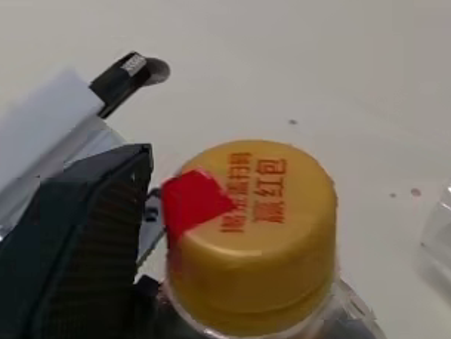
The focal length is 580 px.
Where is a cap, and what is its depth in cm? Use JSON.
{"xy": [252, 270], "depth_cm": 8.6}
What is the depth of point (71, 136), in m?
0.13
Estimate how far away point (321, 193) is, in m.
0.10
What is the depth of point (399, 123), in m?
0.38
